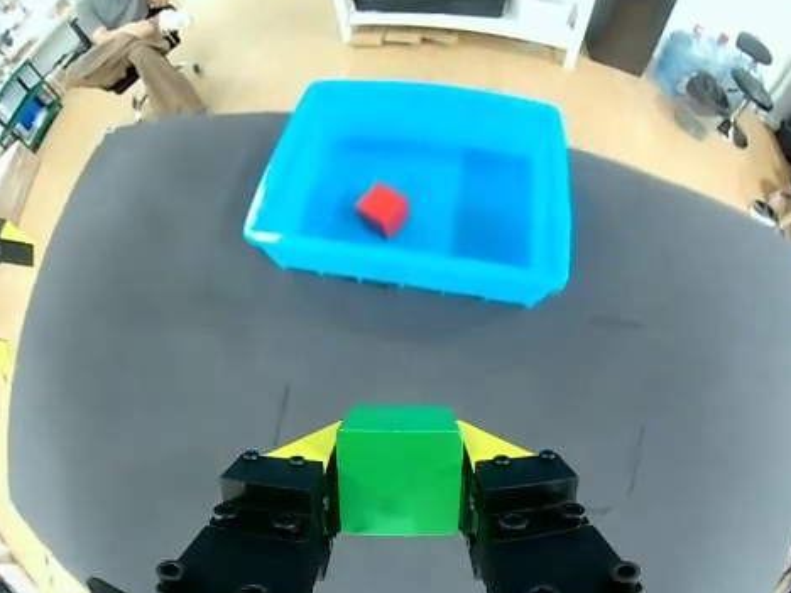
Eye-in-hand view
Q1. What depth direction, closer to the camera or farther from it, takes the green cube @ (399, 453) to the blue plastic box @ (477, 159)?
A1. Farther.

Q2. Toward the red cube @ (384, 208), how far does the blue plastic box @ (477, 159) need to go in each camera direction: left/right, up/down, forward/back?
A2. Left by 0.084 m, down by 0.062 m and back by 0.045 m.

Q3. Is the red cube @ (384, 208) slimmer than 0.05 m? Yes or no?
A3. Yes.

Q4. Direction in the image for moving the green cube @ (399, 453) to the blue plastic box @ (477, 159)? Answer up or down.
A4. Up.

